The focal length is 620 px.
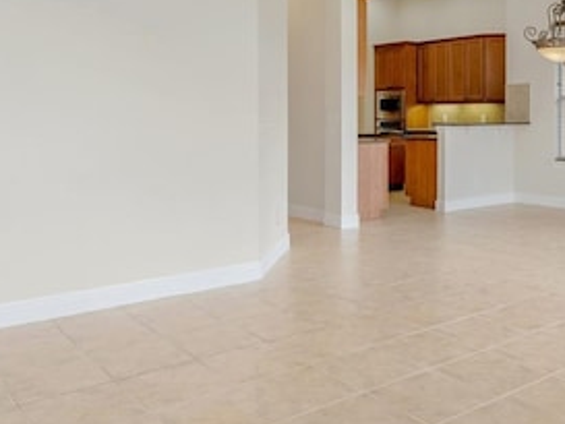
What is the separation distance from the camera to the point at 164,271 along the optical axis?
167 inches

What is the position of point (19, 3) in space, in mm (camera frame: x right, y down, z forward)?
(-1480, -1199, 3538)

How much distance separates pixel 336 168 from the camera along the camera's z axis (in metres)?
6.47

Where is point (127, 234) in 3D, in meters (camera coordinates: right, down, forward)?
(-0.96, 0.12, 4.07)

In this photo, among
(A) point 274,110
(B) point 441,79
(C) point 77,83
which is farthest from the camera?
(B) point 441,79

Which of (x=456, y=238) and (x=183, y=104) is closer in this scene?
(x=183, y=104)

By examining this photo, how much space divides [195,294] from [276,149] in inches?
57.6

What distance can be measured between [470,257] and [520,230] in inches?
57.0

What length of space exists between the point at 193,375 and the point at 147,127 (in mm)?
1696

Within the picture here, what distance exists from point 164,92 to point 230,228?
1.07m

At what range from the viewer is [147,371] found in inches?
123

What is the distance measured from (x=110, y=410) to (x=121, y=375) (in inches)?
13.9

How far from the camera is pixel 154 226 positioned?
13.6 ft

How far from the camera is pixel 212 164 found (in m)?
4.32

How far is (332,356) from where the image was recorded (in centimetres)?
319

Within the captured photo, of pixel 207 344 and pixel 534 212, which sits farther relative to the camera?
pixel 534 212

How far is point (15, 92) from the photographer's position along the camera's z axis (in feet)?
11.8

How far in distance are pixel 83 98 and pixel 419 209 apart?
17.0ft

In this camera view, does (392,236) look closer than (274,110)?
No

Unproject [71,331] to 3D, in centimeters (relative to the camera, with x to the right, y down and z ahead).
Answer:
(-114, 63, 367)

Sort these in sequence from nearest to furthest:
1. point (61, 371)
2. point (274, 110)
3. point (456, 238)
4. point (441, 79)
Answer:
point (61, 371) → point (274, 110) → point (456, 238) → point (441, 79)

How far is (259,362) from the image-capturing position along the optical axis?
3.15 metres

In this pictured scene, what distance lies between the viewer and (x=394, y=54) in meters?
11.1
